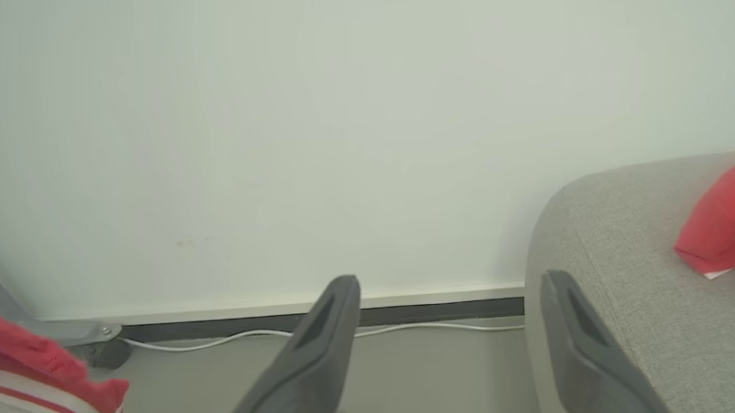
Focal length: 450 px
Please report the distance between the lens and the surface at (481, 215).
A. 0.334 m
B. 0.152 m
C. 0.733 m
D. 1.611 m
C
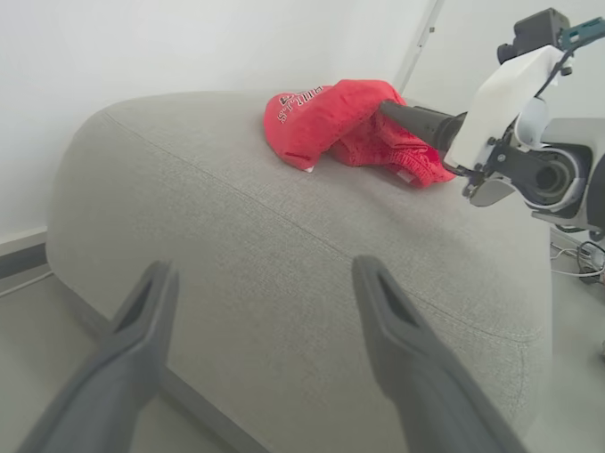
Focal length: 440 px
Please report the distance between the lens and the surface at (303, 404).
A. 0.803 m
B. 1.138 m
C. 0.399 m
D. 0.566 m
C
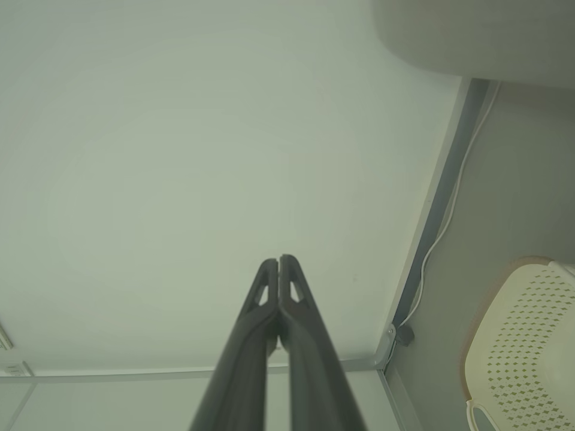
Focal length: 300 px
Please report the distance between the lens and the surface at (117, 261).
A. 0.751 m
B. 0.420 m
A
